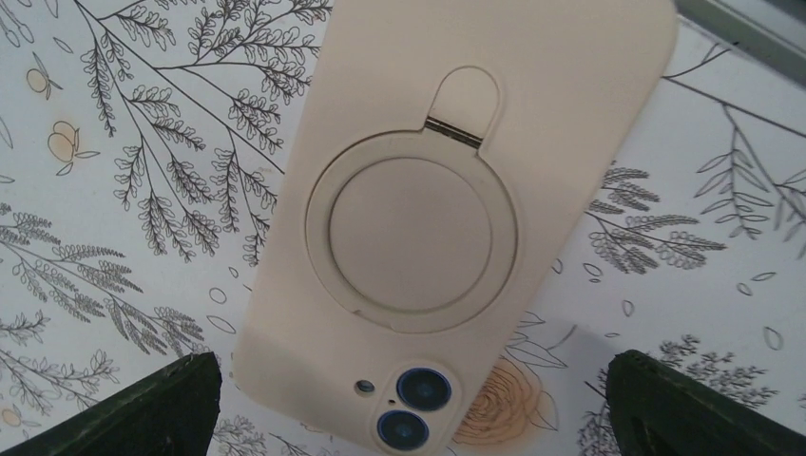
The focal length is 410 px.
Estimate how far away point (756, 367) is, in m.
0.118
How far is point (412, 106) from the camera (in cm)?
10.1
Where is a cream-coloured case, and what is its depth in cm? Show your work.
Location: (477, 97)
Endpoints: (294, 149), (565, 239)
Size in the image = √((565 - 294)² + (239 - 149)²) = 286 px
Real size ≈ 7.4 cm
Distance = focal length × real size / size in the image = 410 × 7.4 / 286 = 10.6 cm
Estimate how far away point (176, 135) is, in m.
0.124
